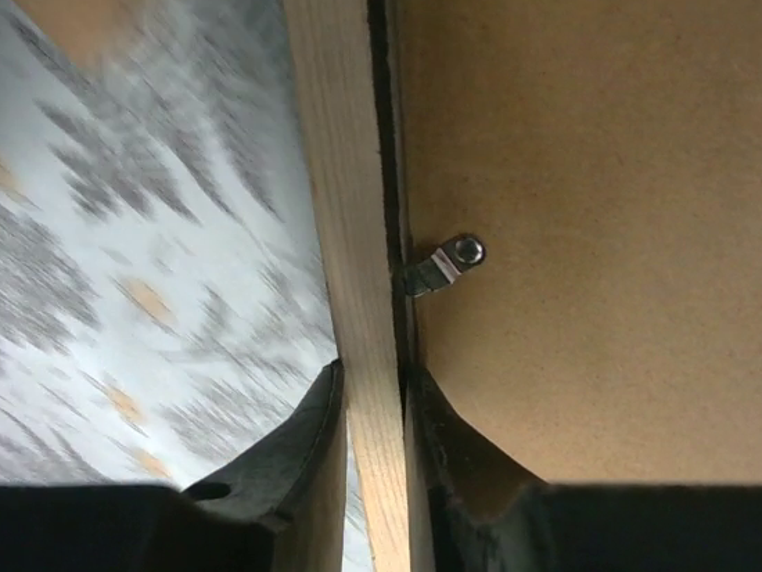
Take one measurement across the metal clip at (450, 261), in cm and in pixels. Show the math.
Actual size: about 2.0 cm
Edge pixels: (406, 290), (482, 241)
Size in pixels = sqrt((482 - 406)^2 + (290 - 241)^2) = 90 px
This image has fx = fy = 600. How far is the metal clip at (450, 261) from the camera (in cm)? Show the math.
Depth = focal length * actual size / size in pixels = 600 * 2.0 / 90 = 13.3 cm
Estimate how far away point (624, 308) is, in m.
0.123
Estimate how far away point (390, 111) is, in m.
0.111
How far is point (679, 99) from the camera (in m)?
0.099
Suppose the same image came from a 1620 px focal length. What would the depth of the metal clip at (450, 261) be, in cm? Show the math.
Depth = focal length * actual size / size in pixels = 1620 * 2.0 / 90 = 36.0 cm
